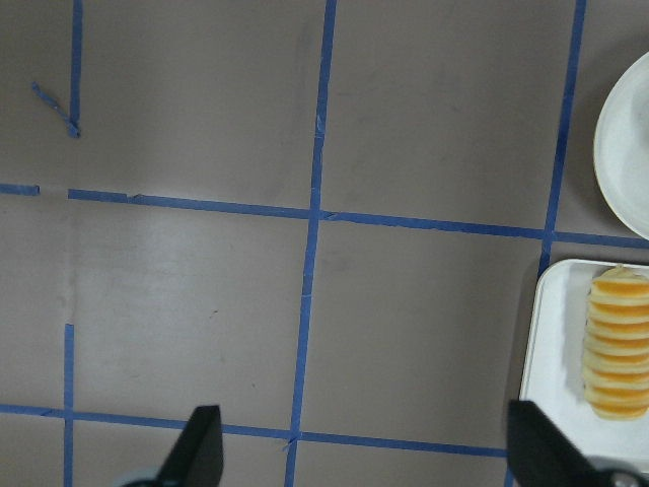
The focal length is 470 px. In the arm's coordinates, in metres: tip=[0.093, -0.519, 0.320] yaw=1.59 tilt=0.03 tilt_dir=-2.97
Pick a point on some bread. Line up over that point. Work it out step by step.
Bread: at (616, 342)
Going straight down, the gripper lands at: (343, 279)
Offset right in the picture ≈ 0.260 m
Offset up in the picture ≈ -0.063 m
Picture right, in the arm's axes = (cos(yaw), sin(yaw)) = (cos(1.59), sin(1.59)) = (-0.019, 1.000)
Picture up, in the arm's axes = (-sin(yaw), cos(yaw)) = (-1.000, -0.019)
Move = offset right · picture right + offset up · picture up = 0.260 · (-0.019, 1.000) + (-0.063) · (-1.000, -0.019) = (0.058, 0.261) m
New position = tip + move = (0.093, -0.519) + (0.058, 0.261) = (0.151, -0.258) m
Length of the move = √(0.058² + 0.261²) = 0.267 m
Lined up before moving (within 0.02 m)? 0.267 ≥ 0.02, so no
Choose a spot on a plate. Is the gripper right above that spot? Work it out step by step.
Plate: at (553, 385)
Going straight down, the gripper lands at: (343, 279)
Offset right in the picture ≈ 0.219 m
Offset up in the picture ≈ -0.118 m
Picture right, in the arm's axes = (cos(yaw), sin(yaw)) = (cos(1.59), sin(1.59)) = (-0.019, 1.000)
Picture up, in the arm's axes = (-sin(yaw), cos(yaw)) = (-1.000, -0.019)
Move = offset right · picture right + offset up · picture up = 0.219 · (-0.019, 1.000) + (-0.118) · (-1.000, -0.019) = (0.114, 0.221) m
New position = tip + move = (0.093, -0.519) + (0.114, 0.221) = (0.207, -0.298) m
Length of the move = √(0.114² + 0.221²) = 0.249 m
Lined up (within 0.02 m)? 0.249 ≥ 0.02, so no
